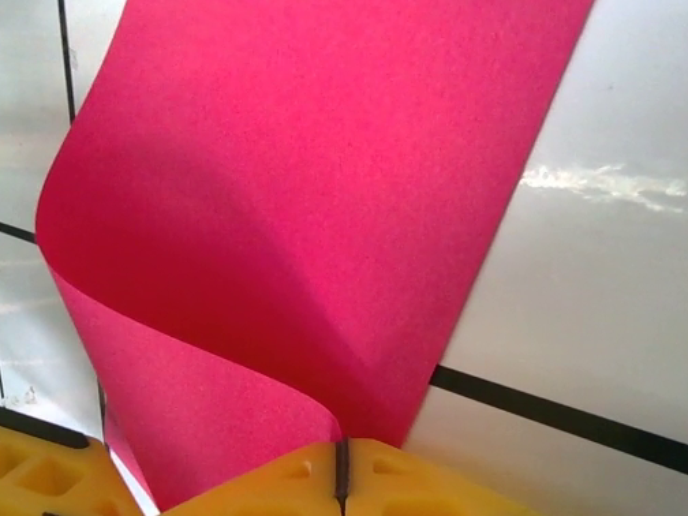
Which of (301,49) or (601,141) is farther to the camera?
(301,49)

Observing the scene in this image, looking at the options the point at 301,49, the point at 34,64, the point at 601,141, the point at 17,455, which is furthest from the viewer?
the point at 34,64

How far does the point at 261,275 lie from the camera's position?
0.10 meters

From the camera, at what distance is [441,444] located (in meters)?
0.09

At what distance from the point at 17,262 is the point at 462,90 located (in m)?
0.19

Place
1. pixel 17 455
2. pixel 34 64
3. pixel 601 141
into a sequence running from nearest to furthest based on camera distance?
pixel 601 141
pixel 17 455
pixel 34 64

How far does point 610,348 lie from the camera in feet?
0.23

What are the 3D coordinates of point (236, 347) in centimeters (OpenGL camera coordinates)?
(-2.2, -1.8, -10.8)

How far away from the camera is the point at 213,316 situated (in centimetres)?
11.1

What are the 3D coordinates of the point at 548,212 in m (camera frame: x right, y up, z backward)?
(0.027, 0.006, -0.073)

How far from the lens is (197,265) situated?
112mm

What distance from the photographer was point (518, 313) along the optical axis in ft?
0.26

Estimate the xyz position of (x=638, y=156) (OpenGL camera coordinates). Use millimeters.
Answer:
(35, 12, -65)

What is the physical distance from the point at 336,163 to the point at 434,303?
0.03 meters

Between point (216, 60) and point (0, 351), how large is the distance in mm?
199

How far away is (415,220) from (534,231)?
17 mm

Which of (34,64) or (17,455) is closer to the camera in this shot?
(17,455)

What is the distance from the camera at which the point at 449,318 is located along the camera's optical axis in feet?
0.28

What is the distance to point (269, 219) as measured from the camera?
0.320 ft

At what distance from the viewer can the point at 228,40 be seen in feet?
0.32

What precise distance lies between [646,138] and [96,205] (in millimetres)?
114

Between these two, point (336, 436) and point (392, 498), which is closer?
point (392, 498)
